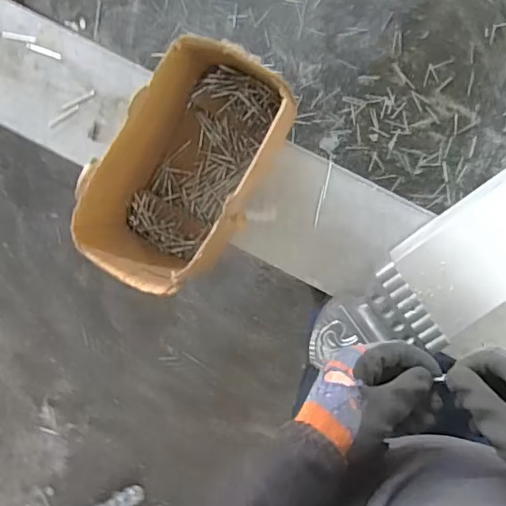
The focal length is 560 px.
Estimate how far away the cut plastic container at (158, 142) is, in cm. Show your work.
Opposite edges: (257, 58), (107, 274)
Physical span ≈ 29.8 cm
Span in pixels = √((257 − 107)² + (274 − 58)²) = 263 px
Depth = focal length × physical span / span in pixels = 560 × 29.8 / 263 = 63.5 cm
